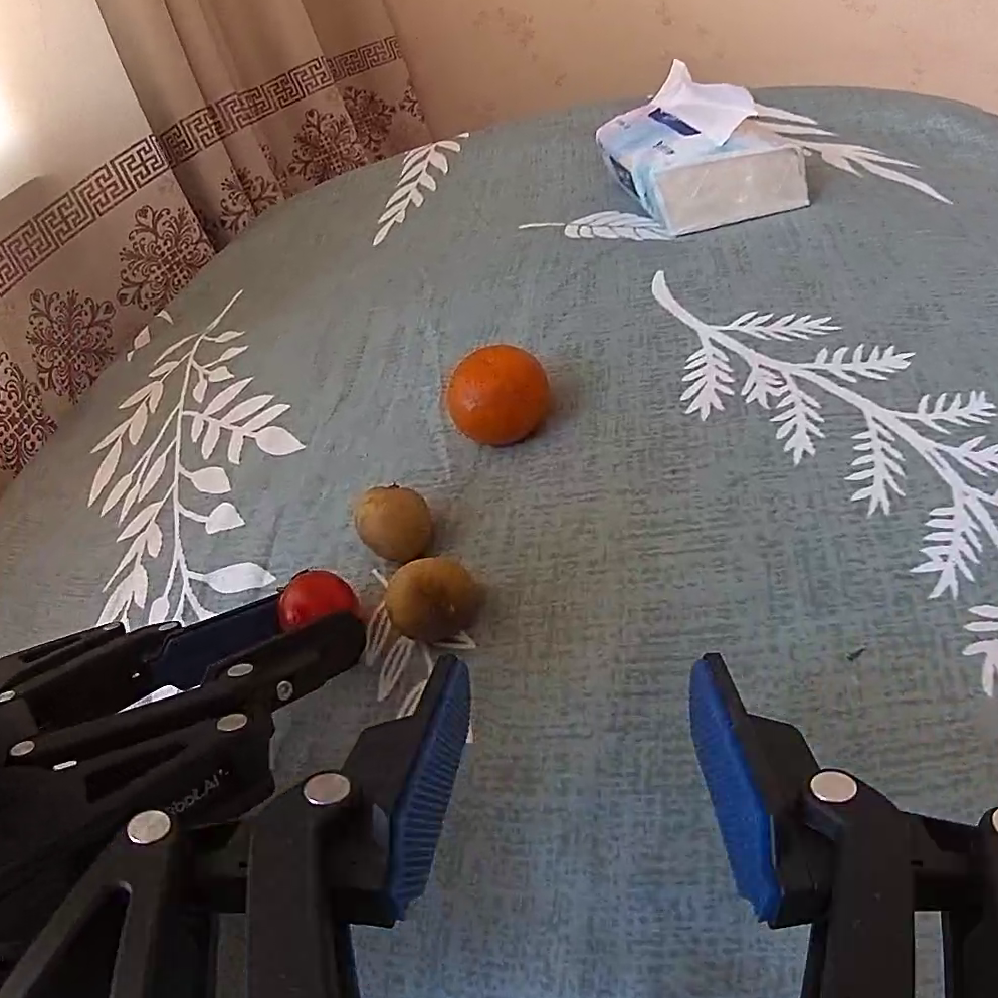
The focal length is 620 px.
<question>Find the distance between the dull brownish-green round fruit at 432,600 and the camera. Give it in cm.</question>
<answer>17.9 cm</answer>
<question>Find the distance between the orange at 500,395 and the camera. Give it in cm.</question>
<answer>22.4 cm</answer>
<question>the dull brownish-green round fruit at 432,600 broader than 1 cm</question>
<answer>yes</answer>
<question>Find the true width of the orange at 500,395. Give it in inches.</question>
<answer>1.6 in</answer>
